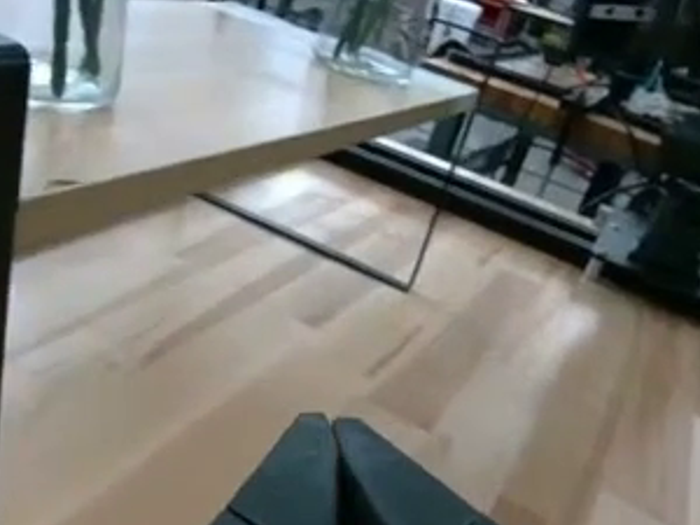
estimated depth of the surface at (614, 414) ... 48.3 cm.
the surface at (341, 404) distance from the surface at (614, 414) ... 18.7 cm.
camera-to-surface at (341, 404) distance ... 40.2 cm.
the surface at (194, 211) depth (from camera) ... 58.4 cm.
the surface at (673, 367) distance to camera ... 57.5 cm.
depth of the surface at (421, 17) ... 43.7 cm.
the surface at (61, 444) depth estimate ... 30.8 cm.
